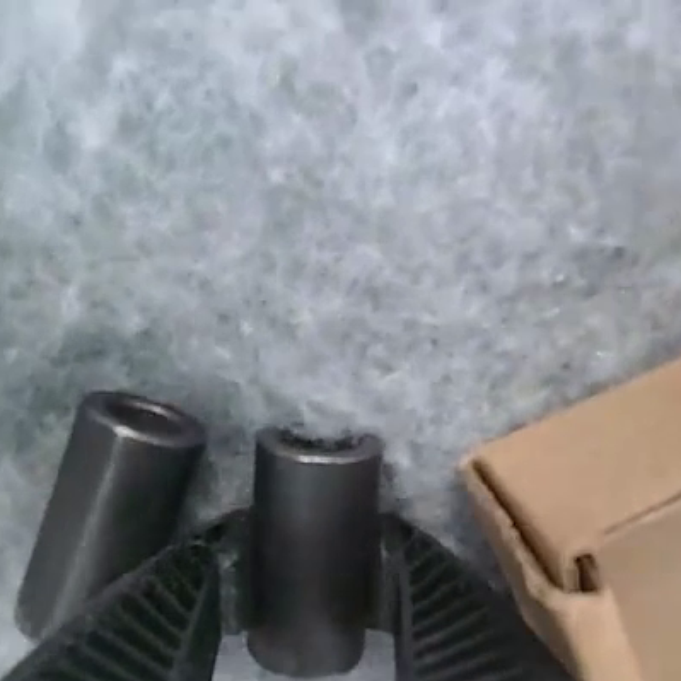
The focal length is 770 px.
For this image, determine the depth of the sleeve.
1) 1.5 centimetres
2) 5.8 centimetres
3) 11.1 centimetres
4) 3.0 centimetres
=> 3) 11.1 centimetres
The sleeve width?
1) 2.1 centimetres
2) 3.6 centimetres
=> 1) 2.1 centimetres
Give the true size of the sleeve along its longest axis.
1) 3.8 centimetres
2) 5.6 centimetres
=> 1) 3.8 centimetres
